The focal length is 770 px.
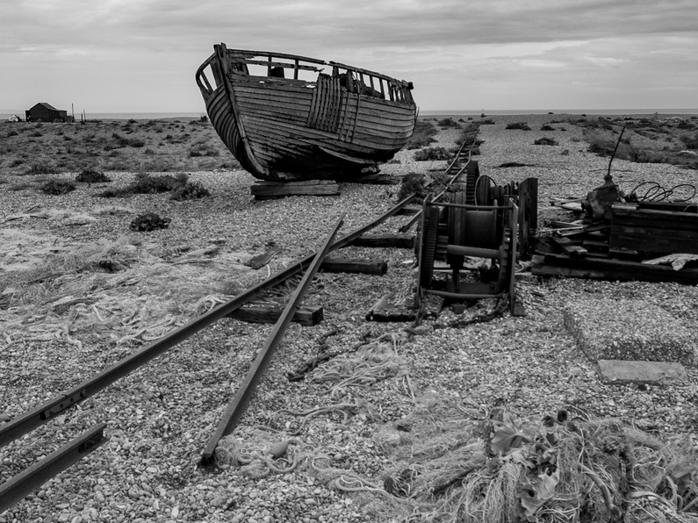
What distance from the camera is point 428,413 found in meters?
6.44

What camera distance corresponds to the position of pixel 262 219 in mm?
17252

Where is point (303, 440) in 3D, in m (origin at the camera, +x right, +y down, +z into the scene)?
(-0.36, 1.41, 5.99)

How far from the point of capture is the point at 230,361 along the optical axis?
795 centimetres

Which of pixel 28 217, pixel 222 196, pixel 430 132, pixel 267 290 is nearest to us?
pixel 267 290

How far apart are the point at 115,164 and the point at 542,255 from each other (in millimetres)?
25165

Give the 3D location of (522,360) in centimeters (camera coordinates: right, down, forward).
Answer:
(178, 101, 784)

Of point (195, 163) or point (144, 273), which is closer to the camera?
point (144, 273)

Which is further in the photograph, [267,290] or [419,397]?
[267,290]

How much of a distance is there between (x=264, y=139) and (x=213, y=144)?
26.7 m

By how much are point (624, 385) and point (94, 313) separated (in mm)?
6225

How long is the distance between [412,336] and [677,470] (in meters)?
3.97

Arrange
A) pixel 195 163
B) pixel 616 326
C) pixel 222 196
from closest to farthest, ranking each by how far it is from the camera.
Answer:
pixel 616 326 → pixel 222 196 → pixel 195 163

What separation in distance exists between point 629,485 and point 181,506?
2933mm

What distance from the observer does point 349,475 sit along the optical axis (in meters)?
5.38

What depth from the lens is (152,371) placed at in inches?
299

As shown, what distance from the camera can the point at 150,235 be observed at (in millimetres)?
15651

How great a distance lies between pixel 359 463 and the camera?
18.4 ft

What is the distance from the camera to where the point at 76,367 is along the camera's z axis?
7842mm

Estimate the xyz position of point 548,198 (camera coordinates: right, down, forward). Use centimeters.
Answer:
(498, -156, 1925)

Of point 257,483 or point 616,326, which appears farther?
point 616,326

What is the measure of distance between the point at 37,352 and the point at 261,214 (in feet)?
32.9

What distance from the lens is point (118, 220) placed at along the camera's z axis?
1763cm
